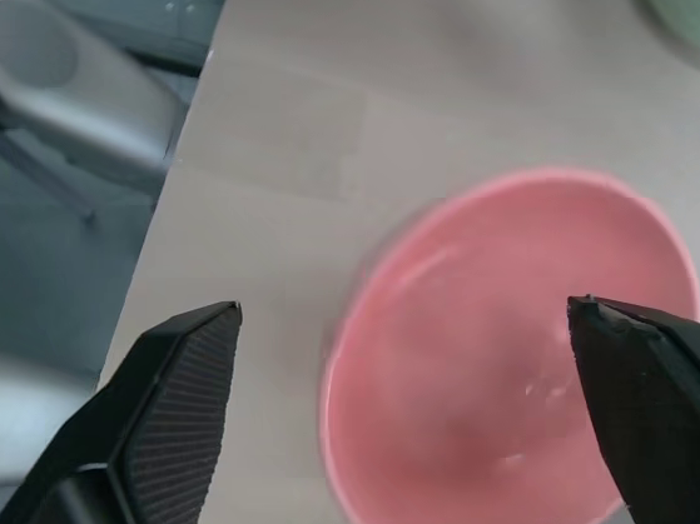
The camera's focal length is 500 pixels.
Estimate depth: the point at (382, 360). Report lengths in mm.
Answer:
194 millimetres.
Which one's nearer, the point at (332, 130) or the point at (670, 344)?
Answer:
The point at (670, 344).
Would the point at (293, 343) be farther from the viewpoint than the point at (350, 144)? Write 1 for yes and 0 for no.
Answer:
0
